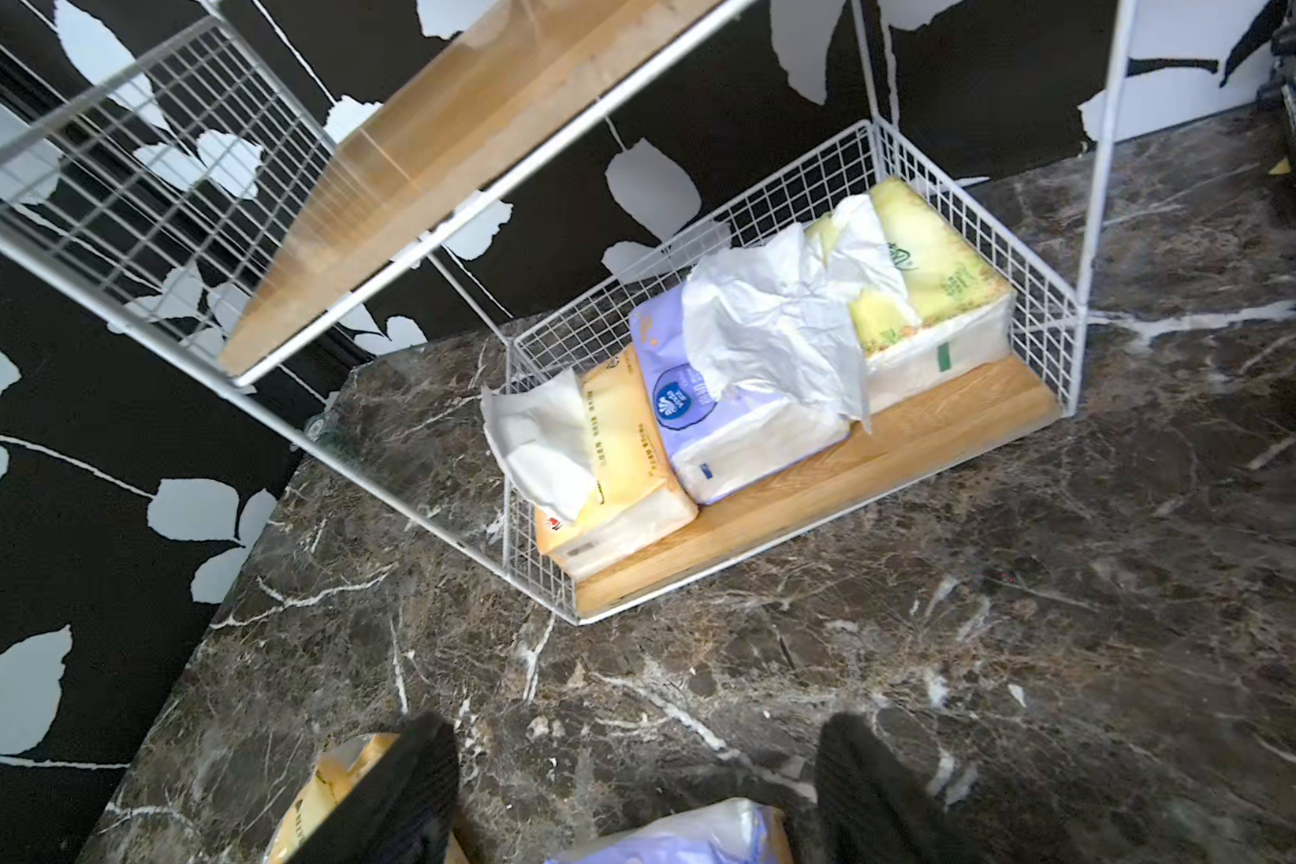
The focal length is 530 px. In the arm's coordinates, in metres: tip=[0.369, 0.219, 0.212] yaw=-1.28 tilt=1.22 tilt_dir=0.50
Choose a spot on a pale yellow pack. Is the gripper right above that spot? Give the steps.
Pale yellow pack: at (928, 296)
Where the gripper would land: (855, 841)
Offset right in the image: about 0.105 m
Offset up in the image: about 0.212 m
Image right, in the arm's axes = (cos(yaw), sin(yaw)) = (cos(-1.28), sin(-1.28)) = (0.287, -0.958)
Image up, in the arm's axes = (-sin(yaw), cos(yaw)) = (0.958, 0.287)
Move = offset right * image right + offset up * image up = 0.105 * (0.287, -0.958) + 0.212 * (0.958, 0.287) = (0.233, -0.040) m
New position = tip + move = (0.369, 0.219) + (0.233, -0.040) = (0.602, 0.179) m
Length of the move = sqrt(0.233^2 + (-0.040)^2) = 0.236 m
Lined up (within 0.02 m)? 0.236 >= 0.02, so no
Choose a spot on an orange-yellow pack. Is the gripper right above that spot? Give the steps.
Orange-yellow pack: at (615, 470)
Where the gripper would land: (855, 841)
Offset right in the image: about -0.082 m
Offset up in the image: about 0.165 m
Image right, in the arm's axes = (cos(yaw), sin(yaw)) = (cos(-1.28), sin(-1.28)) = (0.287, -0.958)
Image up, in the arm's axes = (-sin(yaw), cos(yaw)) = (0.958, 0.287)
Move = offset right * image right + offset up * image up = -0.082 * (0.287, -0.958) + 0.165 * (0.958, 0.287) = (0.135, 0.126) m
New position = tip + move = (0.369, 0.219) + (0.135, 0.126) = (0.504, 0.345) m
Length of the move = sqrt(0.135^2 + 0.126^2) = 0.185 m
Lined up (within 0.02 m)? 0.185 >= 0.02, so no
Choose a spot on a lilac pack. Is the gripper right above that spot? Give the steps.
Lilac pack: at (739, 428)
Where the gripper would land: (855, 841)
Offset right in the image: about -0.005 m
Offset up in the image: about 0.166 m
Image right, in the arm's axes = (cos(yaw), sin(yaw)) = (cos(-1.28), sin(-1.28)) = (0.287, -0.958)
Image up, in the arm's axes = (-sin(yaw), cos(yaw)) = (0.958, 0.287)
Move = offset right * image right + offset up * image up = -0.005 * (0.287, -0.958) + 0.166 * (0.958, 0.287) = (0.158, 0.052) m
New position = tip + move = (0.369, 0.219) + (0.158, 0.052) = (0.527, 0.271) m
Length of the move = sqrt(0.158^2 + 0.052^2) = 0.166 m
Lined up (within 0.02 m)? 0.166 >= 0.02, so no
